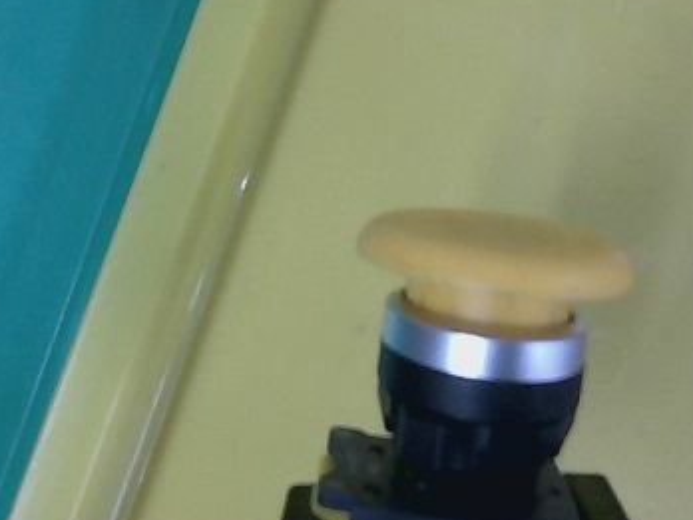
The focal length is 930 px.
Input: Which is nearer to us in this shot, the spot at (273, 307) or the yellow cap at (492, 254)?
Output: The yellow cap at (492, 254).
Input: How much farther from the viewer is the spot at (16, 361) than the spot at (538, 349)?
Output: Roughly 10.4 cm.
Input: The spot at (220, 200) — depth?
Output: Roughly 22.3 cm.
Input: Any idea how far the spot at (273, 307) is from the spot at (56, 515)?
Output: Roughly 6.9 cm.
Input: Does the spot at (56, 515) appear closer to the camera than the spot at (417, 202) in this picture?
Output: Yes.
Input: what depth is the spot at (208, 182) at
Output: Roughly 21.3 cm.
